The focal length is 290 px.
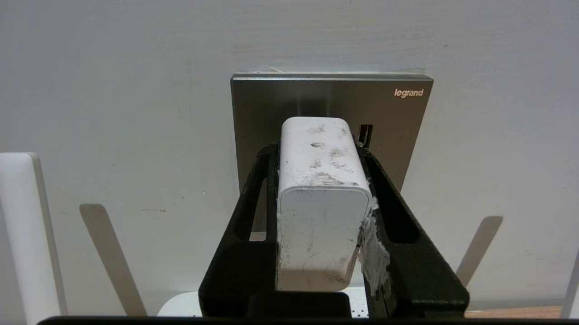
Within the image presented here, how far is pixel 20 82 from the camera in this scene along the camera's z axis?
0.128m

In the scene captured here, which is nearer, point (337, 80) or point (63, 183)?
point (337, 80)

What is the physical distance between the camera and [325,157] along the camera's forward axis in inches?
3.95

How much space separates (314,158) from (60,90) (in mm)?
116

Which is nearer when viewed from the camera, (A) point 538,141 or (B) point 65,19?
(B) point 65,19

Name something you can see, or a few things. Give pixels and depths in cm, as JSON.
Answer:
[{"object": "adapter", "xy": [320, 198], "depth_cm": 9.0}, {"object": "socket", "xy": [333, 97], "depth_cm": 12.9}]

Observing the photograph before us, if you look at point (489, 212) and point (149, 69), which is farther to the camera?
point (489, 212)

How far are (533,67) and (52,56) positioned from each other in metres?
0.206

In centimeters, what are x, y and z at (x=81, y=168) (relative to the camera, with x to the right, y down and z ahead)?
(-10.4, 0.1, 15.1)

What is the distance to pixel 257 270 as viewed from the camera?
0.237 feet

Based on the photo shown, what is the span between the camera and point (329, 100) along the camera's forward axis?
5.09 inches

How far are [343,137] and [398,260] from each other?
5.0cm

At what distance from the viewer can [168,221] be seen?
17.1 cm

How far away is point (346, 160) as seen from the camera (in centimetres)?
9.9

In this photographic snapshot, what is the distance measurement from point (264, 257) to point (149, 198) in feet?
0.363

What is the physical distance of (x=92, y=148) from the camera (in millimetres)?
146

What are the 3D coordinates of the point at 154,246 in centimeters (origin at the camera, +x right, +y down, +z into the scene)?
(-8.0, 4.8, 18.1)

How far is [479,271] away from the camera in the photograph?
8.10 inches
